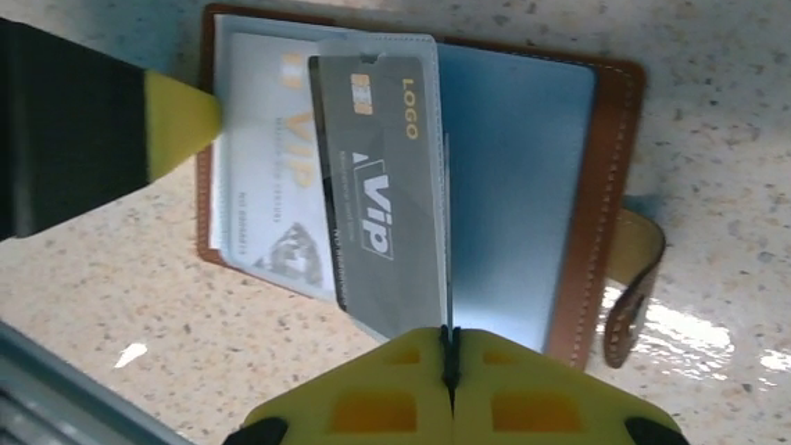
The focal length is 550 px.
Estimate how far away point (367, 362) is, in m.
0.077
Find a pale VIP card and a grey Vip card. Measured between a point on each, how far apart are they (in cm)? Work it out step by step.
Pale VIP card: pixel (279, 234), depth: about 19.5 cm
Grey Vip card: pixel (368, 101), depth: about 14.6 cm
Offset across the image: about 5.8 cm
Depth offset = 19.5 - 14.6 = 4.9 cm
Straight-line distance = sqrt(offset across the image^2 + depth offset^2) = sqrt(5.8^2 + 4.9^2) = 7.6 cm
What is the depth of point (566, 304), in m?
0.161
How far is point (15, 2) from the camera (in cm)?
25.3
